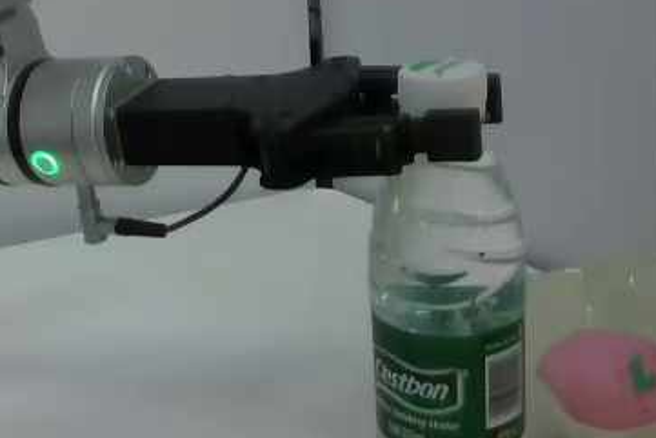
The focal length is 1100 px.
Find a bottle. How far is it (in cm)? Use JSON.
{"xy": [449, 280], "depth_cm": 41.9}
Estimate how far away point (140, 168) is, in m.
0.484
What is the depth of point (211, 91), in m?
0.463
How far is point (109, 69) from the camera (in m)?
0.478
